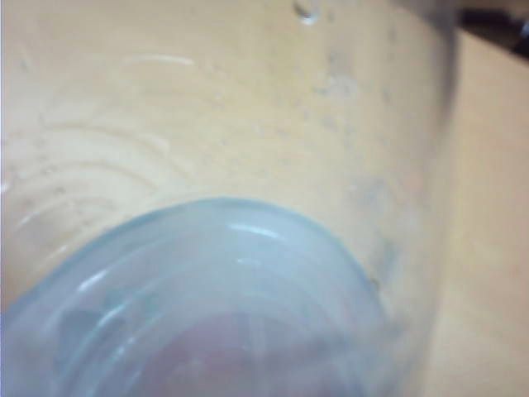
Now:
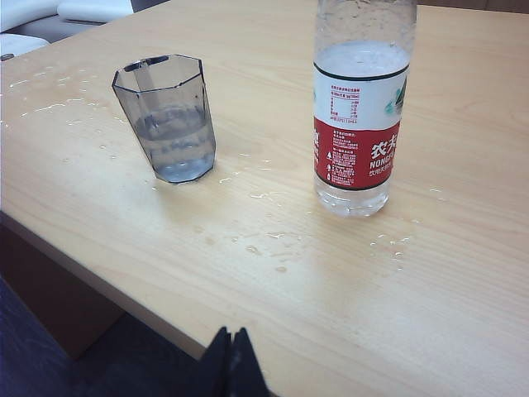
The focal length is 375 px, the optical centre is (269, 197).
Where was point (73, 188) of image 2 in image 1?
out of view
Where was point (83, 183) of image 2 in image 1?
out of view
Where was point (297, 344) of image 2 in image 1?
out of view
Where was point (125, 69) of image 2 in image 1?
out of view
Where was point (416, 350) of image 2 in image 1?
out of view
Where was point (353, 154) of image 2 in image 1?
out of view
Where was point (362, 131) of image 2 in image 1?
out of view
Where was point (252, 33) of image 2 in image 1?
out of view
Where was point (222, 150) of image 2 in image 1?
out of view
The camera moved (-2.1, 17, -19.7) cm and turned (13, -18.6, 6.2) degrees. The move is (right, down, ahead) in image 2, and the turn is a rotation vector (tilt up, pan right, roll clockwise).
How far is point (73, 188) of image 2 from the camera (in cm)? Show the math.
Match in image 1: out of view, so can't triangulate
Depth: about 38.5 cm
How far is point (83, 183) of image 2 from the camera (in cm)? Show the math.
Match in image 1: out of view, so can't triangulate
Depth: about 39.0 cm
